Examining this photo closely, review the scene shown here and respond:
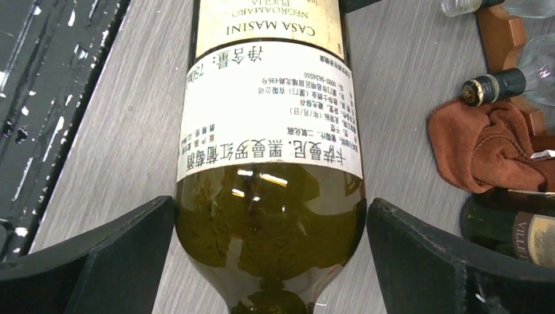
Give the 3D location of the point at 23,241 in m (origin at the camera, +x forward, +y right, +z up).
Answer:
(0.286, -0.216, -0.071)

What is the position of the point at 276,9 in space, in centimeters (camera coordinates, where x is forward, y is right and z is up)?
(12.6, 0.0, 5.4)

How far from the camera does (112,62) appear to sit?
30.3cm

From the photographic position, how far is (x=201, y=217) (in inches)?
4.41

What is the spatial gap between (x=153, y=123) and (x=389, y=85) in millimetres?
238

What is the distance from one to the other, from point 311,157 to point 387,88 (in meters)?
0.278

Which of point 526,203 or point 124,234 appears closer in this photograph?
point 124,234

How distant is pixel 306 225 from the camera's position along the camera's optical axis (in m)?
0.107

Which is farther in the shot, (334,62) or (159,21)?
(159,21)

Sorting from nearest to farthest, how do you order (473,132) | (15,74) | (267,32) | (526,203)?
(267,32) < (15,74) < (526,203) < (473,132)

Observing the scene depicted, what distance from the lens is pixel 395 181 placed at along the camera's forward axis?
361 mm

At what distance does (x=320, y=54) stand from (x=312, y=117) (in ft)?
0.087

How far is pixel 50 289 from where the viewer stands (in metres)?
0.068

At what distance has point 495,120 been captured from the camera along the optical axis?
357 millimetres

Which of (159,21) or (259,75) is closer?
(259,75)

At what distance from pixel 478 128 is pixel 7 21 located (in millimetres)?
442

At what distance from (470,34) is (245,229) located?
38.8 centimetres

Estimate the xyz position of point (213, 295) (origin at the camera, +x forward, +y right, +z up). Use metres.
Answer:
(0.320, -0.060, -0.130)

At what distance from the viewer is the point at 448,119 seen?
354 millimetres

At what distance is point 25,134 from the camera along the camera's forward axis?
287 millimetres

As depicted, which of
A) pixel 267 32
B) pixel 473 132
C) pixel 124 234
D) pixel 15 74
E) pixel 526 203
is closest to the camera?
pixel 124 234

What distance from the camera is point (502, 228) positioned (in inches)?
12.58

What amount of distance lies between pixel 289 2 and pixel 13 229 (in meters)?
0.300
